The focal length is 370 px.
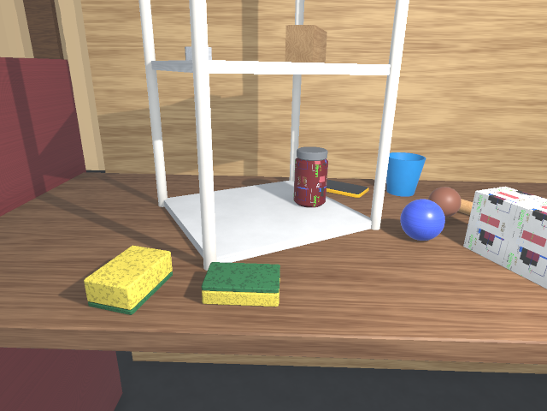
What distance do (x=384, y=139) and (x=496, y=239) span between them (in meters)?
0.22

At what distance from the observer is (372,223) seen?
0.64 m

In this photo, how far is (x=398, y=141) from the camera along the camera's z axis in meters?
1.05

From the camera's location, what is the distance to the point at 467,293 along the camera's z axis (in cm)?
46.1

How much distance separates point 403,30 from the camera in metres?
0.53

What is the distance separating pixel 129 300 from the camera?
402 millimetres

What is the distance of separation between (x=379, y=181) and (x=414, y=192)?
9.73 inches

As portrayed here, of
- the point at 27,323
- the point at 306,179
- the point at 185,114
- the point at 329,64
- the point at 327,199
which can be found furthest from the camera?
the point at 185,114

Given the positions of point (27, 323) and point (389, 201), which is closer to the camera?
point (27, 323)

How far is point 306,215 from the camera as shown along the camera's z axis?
2.156 ft

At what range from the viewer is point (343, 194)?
806mm

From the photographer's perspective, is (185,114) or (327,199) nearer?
(327,199)

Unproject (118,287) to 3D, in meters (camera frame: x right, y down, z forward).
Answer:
(-0.167, 0.088, 0.399)

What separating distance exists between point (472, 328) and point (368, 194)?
1.458ft

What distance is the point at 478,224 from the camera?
55.3 cm

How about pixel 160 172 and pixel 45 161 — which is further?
pixel 45 161

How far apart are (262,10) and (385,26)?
0.32 m

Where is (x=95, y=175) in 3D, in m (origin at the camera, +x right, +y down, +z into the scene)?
(-0.443, -0.075, 0.921)

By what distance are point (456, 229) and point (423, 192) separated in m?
0.20

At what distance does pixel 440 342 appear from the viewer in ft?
1.26

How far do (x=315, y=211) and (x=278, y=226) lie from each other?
0.319 ft

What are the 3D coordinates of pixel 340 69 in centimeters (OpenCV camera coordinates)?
(9.2, -18.6, 51.0)

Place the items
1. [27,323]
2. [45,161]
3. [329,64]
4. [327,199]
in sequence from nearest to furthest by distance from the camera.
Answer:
[27,323] < [329,64] < [327,199] < [45,161]
